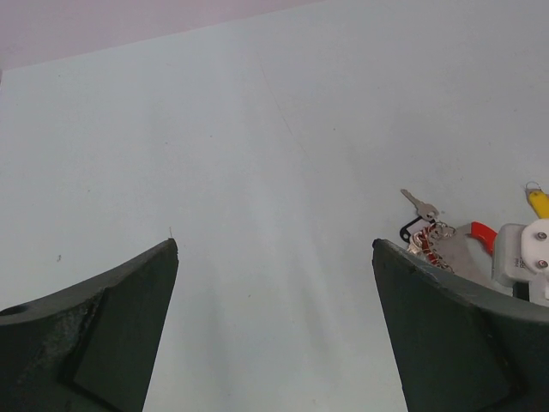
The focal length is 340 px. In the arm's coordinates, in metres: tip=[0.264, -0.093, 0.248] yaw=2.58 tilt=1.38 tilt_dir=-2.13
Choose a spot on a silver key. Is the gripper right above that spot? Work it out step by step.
Silver key: at (427, 210)
Where the gripper would land: (287, 331)
Gap right in the image ≈ 0.177 m
Gap up in the image ≈ 0.139 m
Image right, in the arm's axes = (cos(yaw), sin(yaw)) = (cos(2.58), sin(2.58)) = (-0.846, 0.533)
Image up, in the arm's axes = (-sin(yaw), cos(yaw)) = (-0.533, -0.846)
Move = gap right × image right + gap up × image up = 0.177 × (-0.846, 0.533) + 0.139 × (-0.533, -0.846) = (-0.224, -0.023) m
New position = tip + move = (0.264, -0.093) + (-0.224, -0.023) = (0.040, -0.116) m
Length of the move = √((-0.224)² + (-0.023)²) = 0.225 m
Lined up (within 0.02 m)? 0.225 ≥ 0.02, so no
